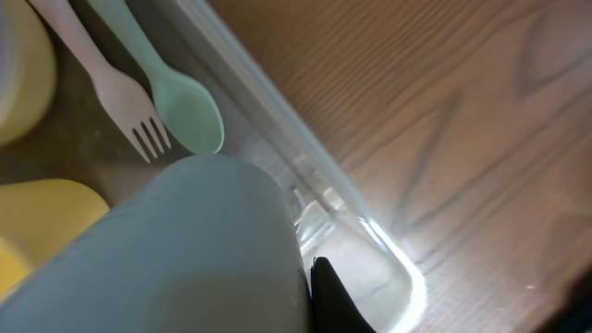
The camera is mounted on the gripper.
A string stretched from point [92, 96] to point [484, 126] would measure twenty-six centimetres.
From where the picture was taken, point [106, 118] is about eighteen centimetres away.
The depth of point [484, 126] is twenty-two centimetres.
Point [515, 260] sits twenty-four centimetres from the camera.
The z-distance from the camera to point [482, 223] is twenty-three centimetres.
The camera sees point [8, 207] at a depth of thirteen centimetres.
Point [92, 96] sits eighteen centimetres from the camera.
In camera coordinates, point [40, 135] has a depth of eighteen centimetres.
